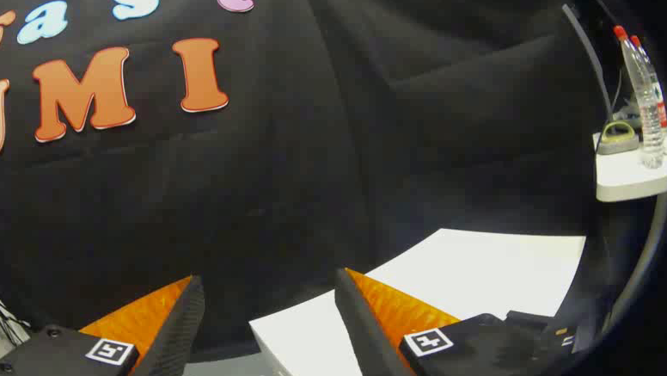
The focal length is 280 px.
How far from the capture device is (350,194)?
1292 mm

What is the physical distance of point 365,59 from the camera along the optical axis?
3.377 feet

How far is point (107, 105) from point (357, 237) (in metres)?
1.271

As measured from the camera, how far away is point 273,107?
43.37 inches

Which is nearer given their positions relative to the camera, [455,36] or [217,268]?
[455,36]

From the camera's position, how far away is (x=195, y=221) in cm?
96.1

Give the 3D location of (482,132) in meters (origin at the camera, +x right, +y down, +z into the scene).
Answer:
(0.490, -0.180, 0.775)

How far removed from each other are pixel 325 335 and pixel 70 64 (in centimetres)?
122.4

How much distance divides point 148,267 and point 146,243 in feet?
0.411

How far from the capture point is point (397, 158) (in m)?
1.107

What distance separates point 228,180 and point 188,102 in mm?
376

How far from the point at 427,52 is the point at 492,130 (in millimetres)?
377

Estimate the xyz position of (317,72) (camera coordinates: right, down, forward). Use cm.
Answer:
(-5.1, -58.9, 114.8)

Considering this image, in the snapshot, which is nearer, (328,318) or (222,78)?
(328,318)

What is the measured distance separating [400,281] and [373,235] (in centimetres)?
83.8

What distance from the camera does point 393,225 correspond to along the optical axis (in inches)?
48.55

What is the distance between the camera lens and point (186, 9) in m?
0.789

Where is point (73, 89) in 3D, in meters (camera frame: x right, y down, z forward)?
(-0.902, -0.388, 0.587)

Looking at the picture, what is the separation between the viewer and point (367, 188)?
4.206 feet

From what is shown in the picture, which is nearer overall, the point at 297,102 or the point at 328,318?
the point at 328,318

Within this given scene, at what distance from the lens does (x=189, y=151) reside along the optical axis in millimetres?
905
